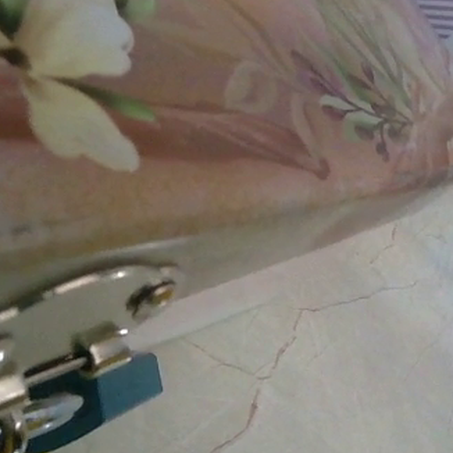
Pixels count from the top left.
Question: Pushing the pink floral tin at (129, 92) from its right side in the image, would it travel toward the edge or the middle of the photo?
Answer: The edge

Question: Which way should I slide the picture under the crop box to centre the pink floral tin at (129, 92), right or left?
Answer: Right

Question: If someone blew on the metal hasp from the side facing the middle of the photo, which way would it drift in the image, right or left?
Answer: Left

